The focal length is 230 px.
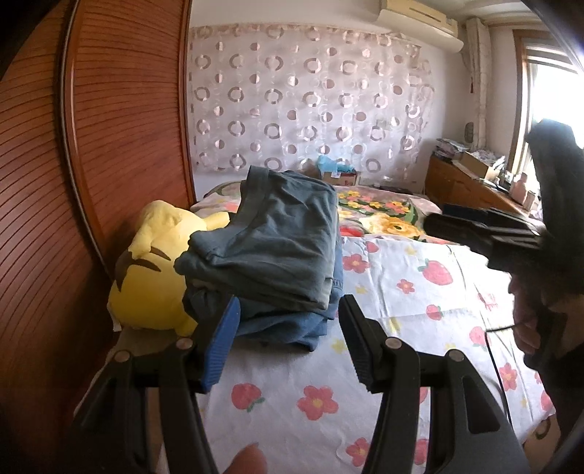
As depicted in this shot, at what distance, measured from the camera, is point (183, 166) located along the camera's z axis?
40.04 inches

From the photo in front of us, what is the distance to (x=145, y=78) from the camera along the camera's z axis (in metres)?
0.530

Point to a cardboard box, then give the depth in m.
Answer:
(339, 175), 1.822 m

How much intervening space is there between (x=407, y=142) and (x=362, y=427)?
2209 millimetres

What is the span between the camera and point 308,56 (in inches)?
54.72

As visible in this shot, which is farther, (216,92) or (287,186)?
(216,92)

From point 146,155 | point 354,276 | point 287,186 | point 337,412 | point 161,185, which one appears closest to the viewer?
point 337,412

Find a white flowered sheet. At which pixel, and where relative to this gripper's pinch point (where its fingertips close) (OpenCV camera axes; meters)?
(401,310), offset (0.173, 0.071, 0.176)

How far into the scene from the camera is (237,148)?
188.4cm

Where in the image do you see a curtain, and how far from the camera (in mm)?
(310, 98), 1629 mm

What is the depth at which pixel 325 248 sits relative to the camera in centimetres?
24.0

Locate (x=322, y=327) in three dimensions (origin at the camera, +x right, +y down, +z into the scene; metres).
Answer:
(0.037, 0.097, 0.240)

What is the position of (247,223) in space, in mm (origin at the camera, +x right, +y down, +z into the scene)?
(-54, -24, 283)

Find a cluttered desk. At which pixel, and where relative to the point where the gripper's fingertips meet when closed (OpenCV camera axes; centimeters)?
(471, 178), offset (146.0, -54.6, 118.8)

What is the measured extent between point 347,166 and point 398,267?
1.730 meters

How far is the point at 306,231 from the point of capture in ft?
0.860

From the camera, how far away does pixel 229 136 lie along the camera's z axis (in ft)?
5.965

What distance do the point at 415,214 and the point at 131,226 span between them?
1.429 meters

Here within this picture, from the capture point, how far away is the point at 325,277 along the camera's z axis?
0.771 ft

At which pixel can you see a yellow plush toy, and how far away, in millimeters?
(149, 277), 410 millimeters

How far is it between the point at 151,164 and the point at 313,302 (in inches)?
33.44

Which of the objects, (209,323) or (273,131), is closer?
(209,323)
